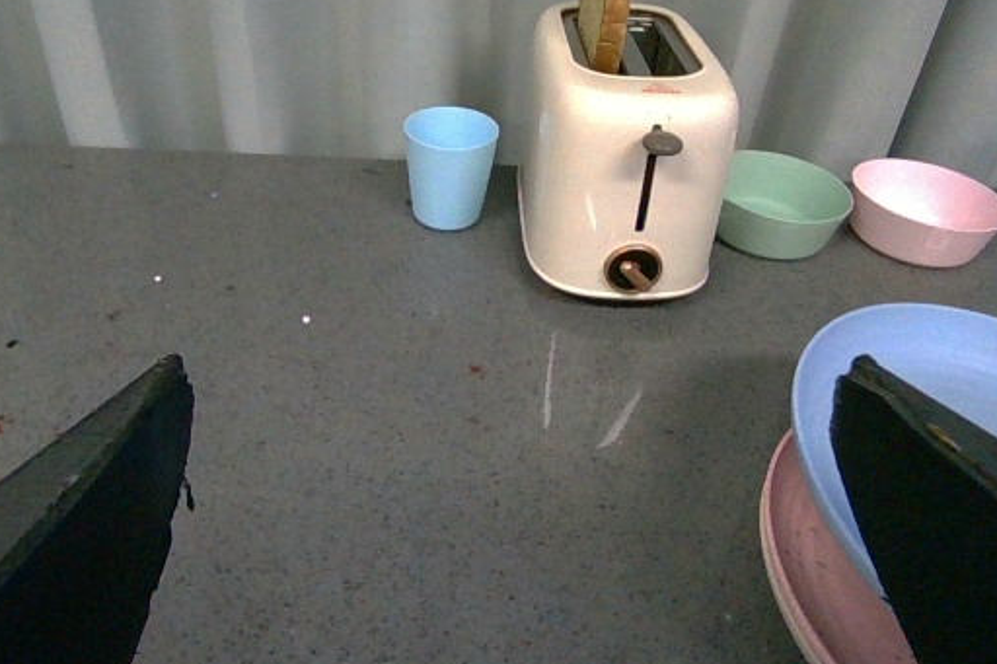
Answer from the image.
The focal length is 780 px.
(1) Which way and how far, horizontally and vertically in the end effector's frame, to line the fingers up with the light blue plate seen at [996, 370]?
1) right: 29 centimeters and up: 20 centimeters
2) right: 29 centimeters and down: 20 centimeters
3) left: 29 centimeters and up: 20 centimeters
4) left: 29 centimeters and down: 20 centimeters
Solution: 2)
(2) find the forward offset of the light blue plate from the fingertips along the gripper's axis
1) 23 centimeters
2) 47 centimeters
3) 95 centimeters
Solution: 1)
